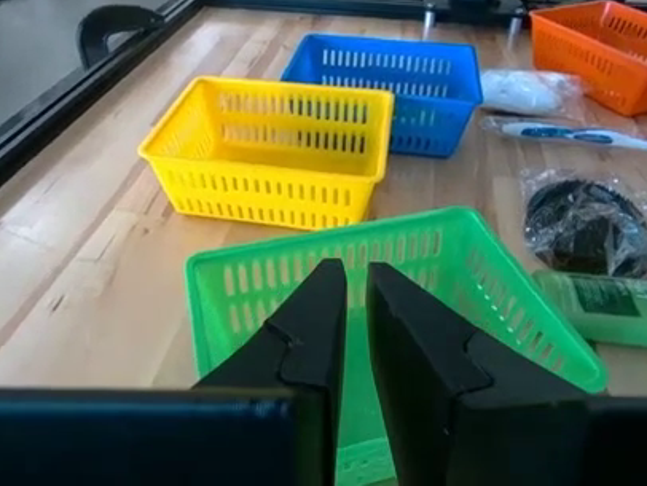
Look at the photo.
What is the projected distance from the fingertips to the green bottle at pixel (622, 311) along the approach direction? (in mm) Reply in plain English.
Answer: Projected onto the approach axis, the distance from the fingertips to the green bottle at pixel (622, 311) comes to 138mm.
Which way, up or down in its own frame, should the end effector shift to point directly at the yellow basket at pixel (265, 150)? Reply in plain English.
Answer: To aim directly at the yellow basket at pixel (265, 150), the end effector must shift, in its own frame, down.
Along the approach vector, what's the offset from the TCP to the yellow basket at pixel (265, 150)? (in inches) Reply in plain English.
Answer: Counting only the direction the gripper points, the yellow basket at pixel (265, 150) is ahead of the jaw tips by 12.8in.
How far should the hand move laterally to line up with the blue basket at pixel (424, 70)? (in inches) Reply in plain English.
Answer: In the left-right direction, the blue basket at pixel (424, 70) is displaced from the claw by 3.8in to the right.
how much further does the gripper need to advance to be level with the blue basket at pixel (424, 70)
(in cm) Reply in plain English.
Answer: The axial distance from the jaws to the blue basket at pixel (424, 70) is 39.8cm.
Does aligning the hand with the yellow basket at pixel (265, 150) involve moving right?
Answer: no
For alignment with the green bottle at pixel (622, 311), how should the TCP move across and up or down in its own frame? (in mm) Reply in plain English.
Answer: To line the gripper up with the green bottle at pixel (622, 311) in its own frame, it should move 153mm to the right and 89mm down.
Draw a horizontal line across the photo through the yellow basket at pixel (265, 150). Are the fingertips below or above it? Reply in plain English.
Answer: The fingertips appear below the yellow basket at pixel (265, 150) in the photo.
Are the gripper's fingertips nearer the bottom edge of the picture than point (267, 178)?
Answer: Yes.
